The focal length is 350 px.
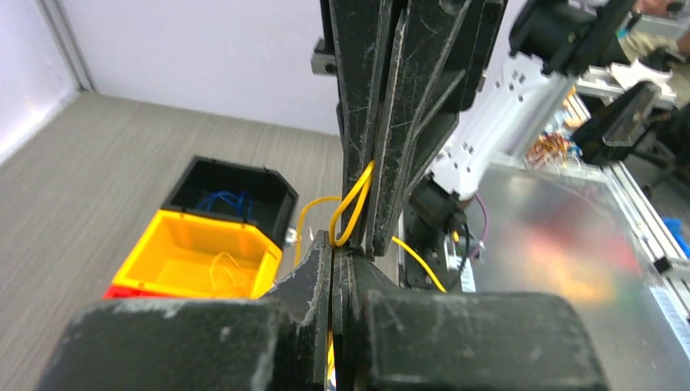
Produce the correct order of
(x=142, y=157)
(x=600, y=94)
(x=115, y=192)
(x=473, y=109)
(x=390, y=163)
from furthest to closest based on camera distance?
(x=600, y=94) > (x=142, y=157) > (x=115, y=192) > (x=473, y=109) > (x=390, y=163)

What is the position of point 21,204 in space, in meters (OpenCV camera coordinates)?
(-0.521, 0.012, 0.560)

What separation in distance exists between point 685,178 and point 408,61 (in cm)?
283.7

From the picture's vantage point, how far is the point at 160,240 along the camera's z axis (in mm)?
501

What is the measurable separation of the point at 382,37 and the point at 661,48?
1500mm

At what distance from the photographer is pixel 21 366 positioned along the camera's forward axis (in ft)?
1.36

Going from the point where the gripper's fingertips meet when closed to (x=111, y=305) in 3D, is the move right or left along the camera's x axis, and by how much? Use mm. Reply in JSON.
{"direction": "left", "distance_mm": 19}

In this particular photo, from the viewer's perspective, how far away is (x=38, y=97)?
70.1 centimetres

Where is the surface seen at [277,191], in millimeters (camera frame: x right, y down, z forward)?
(-116, -8, 608)

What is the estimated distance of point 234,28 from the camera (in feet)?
2.26

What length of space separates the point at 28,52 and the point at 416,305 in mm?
923

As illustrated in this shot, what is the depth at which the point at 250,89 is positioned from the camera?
780mm

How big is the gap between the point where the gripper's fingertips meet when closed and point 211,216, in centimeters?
39.6

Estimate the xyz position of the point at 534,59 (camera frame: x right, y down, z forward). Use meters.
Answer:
(0.225, -0.163, 0.415)

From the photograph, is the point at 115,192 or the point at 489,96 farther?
the point at 115,192

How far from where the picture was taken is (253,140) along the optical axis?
74.5 cm

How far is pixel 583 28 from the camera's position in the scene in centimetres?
37.4

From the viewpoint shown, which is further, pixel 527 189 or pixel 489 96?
pixel 527 189

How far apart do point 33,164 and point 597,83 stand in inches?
59.48

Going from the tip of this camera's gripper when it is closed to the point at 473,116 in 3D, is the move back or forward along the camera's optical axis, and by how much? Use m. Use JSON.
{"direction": "forward", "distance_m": 0.324}

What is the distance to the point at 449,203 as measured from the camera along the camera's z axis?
50.5cm

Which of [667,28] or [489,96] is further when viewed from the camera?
[667,28]

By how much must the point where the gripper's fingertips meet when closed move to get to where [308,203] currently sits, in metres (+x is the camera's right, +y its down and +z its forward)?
(-0.064, -0.006, 0.503)

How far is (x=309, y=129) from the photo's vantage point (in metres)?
0.80

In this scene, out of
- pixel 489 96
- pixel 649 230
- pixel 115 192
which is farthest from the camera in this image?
pixel 649 230

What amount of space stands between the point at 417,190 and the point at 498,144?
130 mm

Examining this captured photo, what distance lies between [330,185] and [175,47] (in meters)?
0.43
